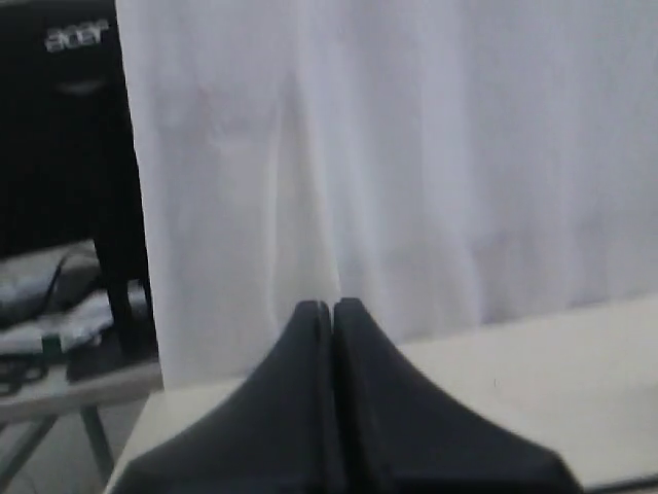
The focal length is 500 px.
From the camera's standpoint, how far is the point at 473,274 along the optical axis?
2.345 ft

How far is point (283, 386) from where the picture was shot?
7.7 cm

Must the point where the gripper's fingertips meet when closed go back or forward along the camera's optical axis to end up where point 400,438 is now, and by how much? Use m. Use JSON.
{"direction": "back", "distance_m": 0.059}

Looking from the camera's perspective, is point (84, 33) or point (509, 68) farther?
point (84, 33)

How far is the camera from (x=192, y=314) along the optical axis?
67.3cm

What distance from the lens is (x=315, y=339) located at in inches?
3.69

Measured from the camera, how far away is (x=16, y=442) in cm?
101.5

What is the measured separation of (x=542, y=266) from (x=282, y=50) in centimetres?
46.2

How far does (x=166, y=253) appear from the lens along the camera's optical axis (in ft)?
2.13

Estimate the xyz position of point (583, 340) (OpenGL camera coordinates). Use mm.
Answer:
(326, -147, -649)

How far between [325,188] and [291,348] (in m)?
0.56

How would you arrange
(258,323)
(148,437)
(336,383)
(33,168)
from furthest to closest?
1. (33,168)
2. (258,323)
3. (148,437)
4. (336,383)

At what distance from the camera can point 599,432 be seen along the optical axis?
1.578 feet

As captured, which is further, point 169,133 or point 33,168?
point 33,168

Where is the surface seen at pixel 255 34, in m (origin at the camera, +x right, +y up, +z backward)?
(-0.084, 0.221, -0.593)

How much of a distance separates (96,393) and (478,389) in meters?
0.51

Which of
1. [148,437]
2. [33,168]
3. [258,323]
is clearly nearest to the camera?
[148,437]

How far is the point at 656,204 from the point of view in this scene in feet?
2.35

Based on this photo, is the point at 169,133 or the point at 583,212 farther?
the point at 583,212

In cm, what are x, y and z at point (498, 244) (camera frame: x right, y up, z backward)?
(23.9, -2.8, -71.1)

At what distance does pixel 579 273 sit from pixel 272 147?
18.52 inches

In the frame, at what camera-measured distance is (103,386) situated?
71.3 centimetres

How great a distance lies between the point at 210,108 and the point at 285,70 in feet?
0.33

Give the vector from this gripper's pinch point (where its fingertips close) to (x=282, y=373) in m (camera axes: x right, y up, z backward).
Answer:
(-0.009, 0.008, 0.038)

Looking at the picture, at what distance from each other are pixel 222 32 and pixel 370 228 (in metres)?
0.30

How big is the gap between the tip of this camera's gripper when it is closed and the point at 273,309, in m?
0.57

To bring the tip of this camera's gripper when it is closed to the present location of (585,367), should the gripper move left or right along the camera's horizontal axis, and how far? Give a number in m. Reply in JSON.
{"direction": "right", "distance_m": 0.296}
